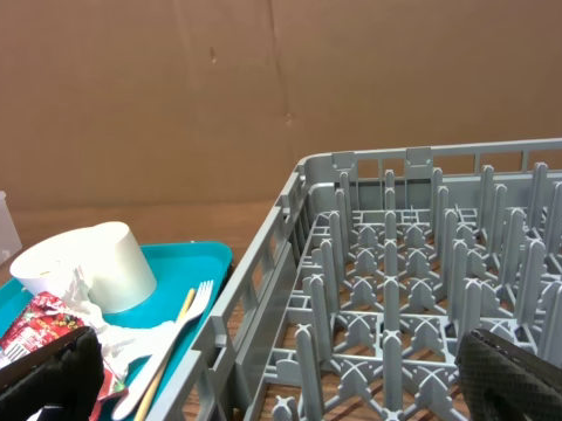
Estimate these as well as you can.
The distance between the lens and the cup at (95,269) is 40.3 cm.
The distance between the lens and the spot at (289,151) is 61.2 cm.
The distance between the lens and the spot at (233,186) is 66.1 cm.
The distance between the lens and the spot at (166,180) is 68.4 cm.
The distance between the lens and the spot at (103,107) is 64.2 cm.
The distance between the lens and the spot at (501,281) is 36.2 cm.
